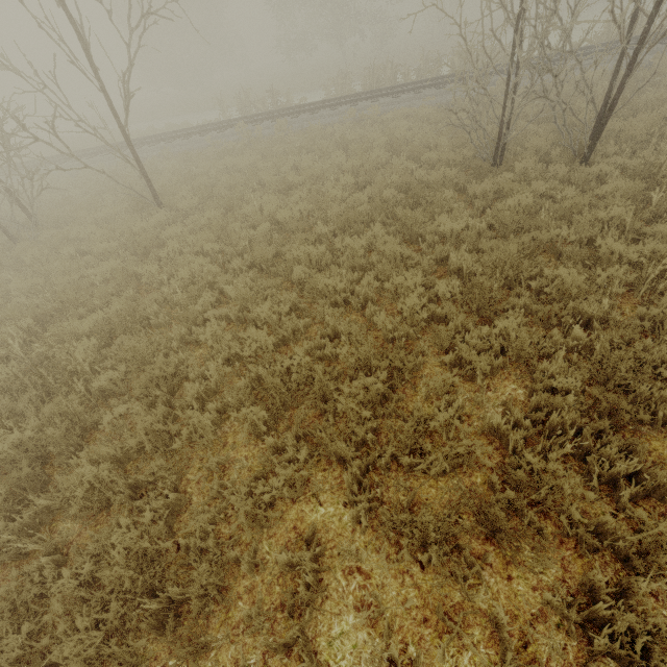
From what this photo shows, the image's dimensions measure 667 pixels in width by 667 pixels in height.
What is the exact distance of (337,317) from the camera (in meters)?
5.46

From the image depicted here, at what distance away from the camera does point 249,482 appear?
12.3 feet

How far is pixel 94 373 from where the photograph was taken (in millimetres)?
5902

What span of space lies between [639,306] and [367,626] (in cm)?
498

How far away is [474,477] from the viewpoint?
3514mm

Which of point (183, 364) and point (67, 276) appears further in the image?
point (67, 276)

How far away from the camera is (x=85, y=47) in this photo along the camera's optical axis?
8180mm

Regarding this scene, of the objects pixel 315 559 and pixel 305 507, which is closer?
pixel 315 559

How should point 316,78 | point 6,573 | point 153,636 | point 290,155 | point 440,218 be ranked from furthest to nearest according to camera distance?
point 316,78, point 290,155, point 440,218, point 6,573, point 153,636

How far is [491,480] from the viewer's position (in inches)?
132

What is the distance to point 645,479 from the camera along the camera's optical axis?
10.00ft

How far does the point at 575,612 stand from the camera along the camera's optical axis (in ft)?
8.04

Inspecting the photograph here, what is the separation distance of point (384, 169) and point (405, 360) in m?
7.75

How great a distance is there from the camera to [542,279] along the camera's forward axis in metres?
5.10

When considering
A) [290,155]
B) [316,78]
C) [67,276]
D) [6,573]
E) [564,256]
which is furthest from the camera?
[316,78]

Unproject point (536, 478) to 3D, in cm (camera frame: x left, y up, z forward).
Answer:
(-188, -135, 309)

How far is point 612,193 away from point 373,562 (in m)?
7.70

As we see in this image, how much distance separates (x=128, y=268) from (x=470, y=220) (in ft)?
24.8

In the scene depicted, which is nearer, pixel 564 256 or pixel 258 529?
pixel 258 529

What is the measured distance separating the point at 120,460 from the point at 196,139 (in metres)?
17.9

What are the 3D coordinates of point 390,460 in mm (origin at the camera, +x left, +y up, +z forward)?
(-618, -1377, 3627)
